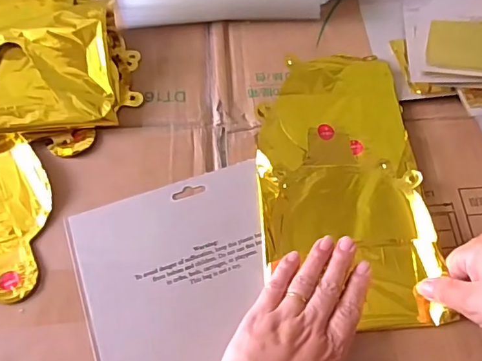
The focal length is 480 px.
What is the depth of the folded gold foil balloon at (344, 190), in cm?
41.7
